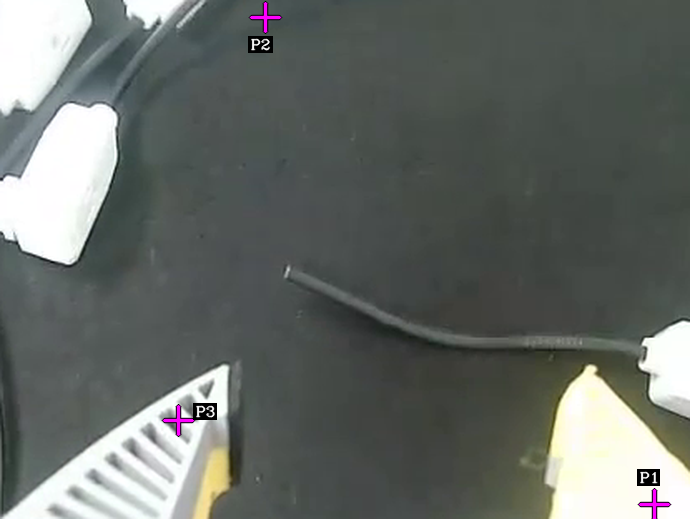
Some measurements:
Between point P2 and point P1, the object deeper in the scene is point P2.
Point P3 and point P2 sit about twenty-three centimetres from each other.
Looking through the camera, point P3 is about eleven centimetres away.
